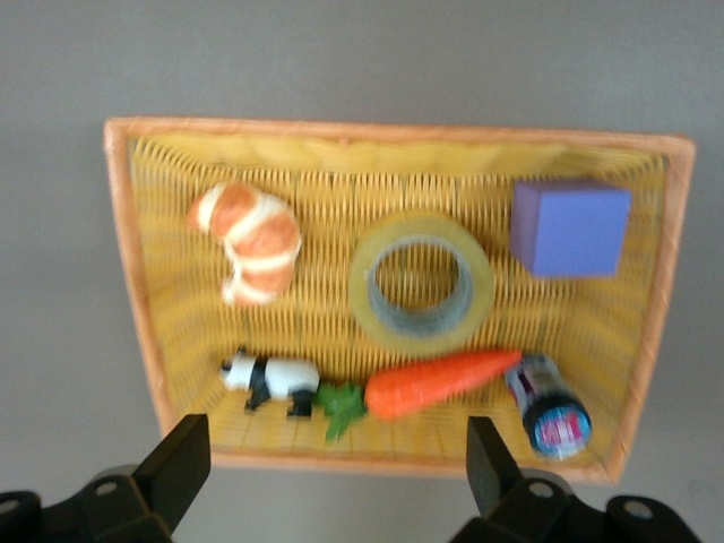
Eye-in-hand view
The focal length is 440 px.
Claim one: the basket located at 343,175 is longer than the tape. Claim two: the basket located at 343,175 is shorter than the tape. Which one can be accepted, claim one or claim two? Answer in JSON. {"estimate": "claim one"}
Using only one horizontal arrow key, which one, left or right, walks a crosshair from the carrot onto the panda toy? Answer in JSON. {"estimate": "left"}
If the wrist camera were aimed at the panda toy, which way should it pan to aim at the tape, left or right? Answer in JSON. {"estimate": "right"}
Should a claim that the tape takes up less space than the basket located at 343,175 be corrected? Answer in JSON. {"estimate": "no"}
